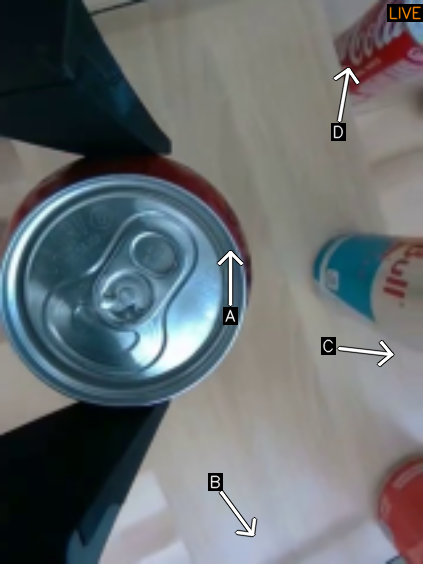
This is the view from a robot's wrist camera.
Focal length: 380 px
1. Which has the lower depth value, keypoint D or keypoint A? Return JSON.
{"result": "keypoint A"}
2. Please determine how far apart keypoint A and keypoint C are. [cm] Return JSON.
{"result_cm": 21.8}
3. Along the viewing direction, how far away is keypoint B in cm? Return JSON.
{"result_cm": 26.4}
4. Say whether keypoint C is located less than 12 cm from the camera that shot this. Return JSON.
{"result": false}
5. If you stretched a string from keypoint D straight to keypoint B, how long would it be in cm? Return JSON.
{"result_cm": 37.2}
